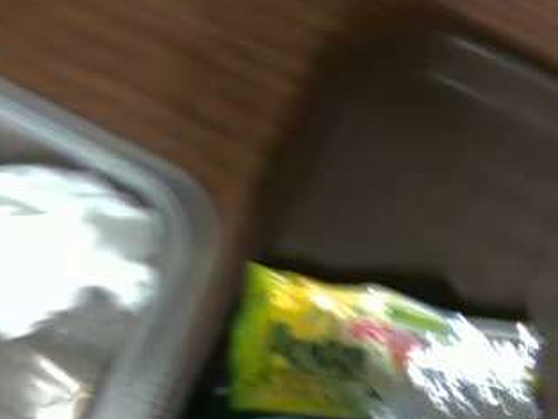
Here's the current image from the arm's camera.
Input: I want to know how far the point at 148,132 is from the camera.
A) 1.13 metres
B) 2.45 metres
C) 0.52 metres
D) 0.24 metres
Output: D)
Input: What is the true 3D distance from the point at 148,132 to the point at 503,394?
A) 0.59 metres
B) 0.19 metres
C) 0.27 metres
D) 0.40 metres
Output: B)
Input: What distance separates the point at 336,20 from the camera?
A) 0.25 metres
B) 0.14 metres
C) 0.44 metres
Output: A)
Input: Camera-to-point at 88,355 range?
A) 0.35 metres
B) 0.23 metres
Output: B)
